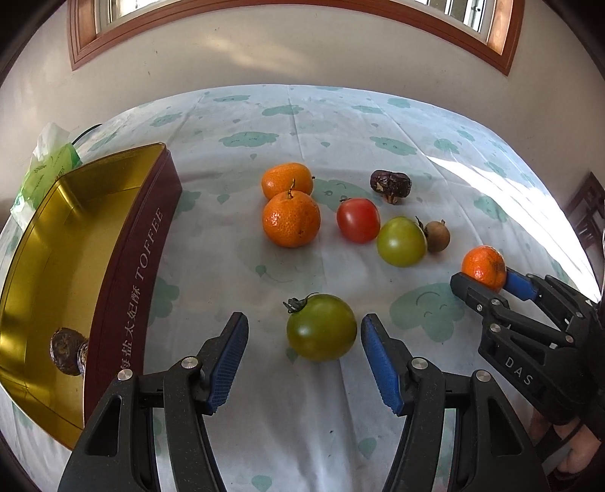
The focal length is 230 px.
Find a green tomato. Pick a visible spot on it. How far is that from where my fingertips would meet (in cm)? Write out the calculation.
Where the fingertips would meet: pixel (302, 317), depth ≈ 13.1 cm
Green tomato: pixel (321, 327), depth ≈ 10.7 cm
Ahead = object depth − fingertip depth = 10.7 − 13.1 = -2.4 cm
Right of the fingertips ≈ 0.9 cm
Down from the fingertips ≈ -0.1 cm
Total distance = √(ahead² + right² + down²) = √((-2.4)² + 0.9² + (-0.1)²) = 2.6 cm
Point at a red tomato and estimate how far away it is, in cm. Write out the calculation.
Location: (357, 219)
Edges: (358, 197), (358, 243)
Apparent size = 243 − 197 = 46 px
True size ≈ 3.3 cm
Distance = focal length × true size ÷ apparent size = 230 × 3.3 ÷ 46 = 16.5 cm
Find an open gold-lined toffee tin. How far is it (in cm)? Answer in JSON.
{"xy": [125, 273], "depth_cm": 10.7}
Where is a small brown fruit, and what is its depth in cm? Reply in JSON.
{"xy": [437, 236], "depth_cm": 16.1}
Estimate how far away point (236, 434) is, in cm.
9.7
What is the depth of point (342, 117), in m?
0.31
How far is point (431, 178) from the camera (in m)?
0.24
